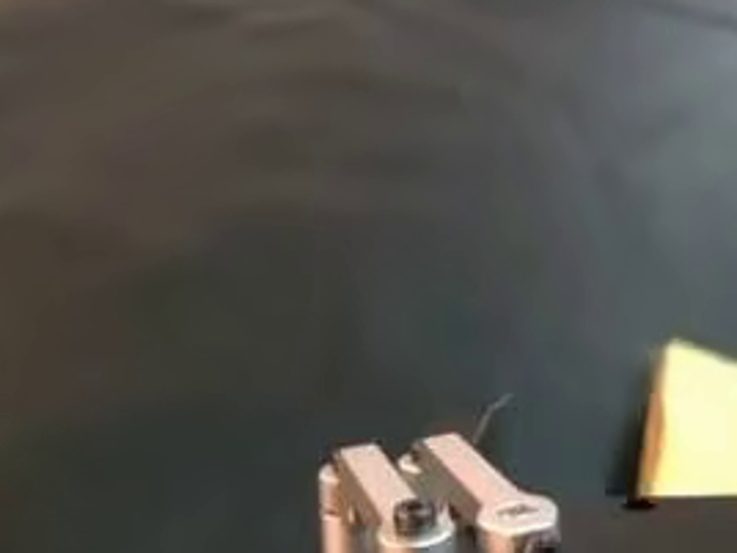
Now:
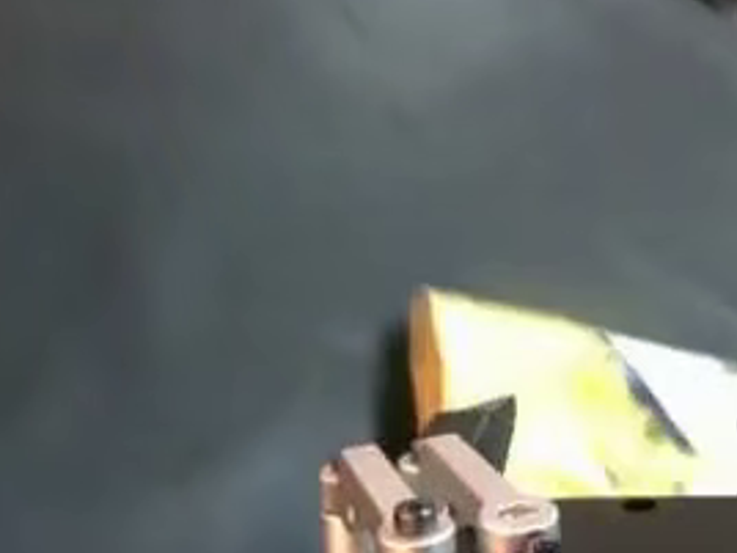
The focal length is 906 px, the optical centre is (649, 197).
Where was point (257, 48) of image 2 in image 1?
[474, 135]
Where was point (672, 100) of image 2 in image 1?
out of view
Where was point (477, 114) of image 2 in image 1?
[687, 168]
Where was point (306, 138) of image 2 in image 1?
[515, 202]
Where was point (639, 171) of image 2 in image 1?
out of view
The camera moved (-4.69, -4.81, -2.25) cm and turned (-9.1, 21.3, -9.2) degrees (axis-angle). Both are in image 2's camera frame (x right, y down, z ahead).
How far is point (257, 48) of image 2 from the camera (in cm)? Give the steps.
In image 1: (474, 135)
Lens distortion: small
With the camera's turn undone = (474, 135) rotated by (9.1, -21.3, 9.2) degrees = (96, -99)
Parallax in x = 96 - 257 = -161 px
Pixels from centre = 96 - 649 = -553 px
Depth = (focal length * move right - pixels from centre * move ahead) / parallax = (906 * (-4.69) - (-553) * (-2.25)) / (-161) = (-4249.14 - 1244.25) / (-161) = -5493.39 / (-161) = 34.1 cm
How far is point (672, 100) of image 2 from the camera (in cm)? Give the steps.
In image 1: out of view, so can't triangulate
Depth by eye ~ 52.2 cm
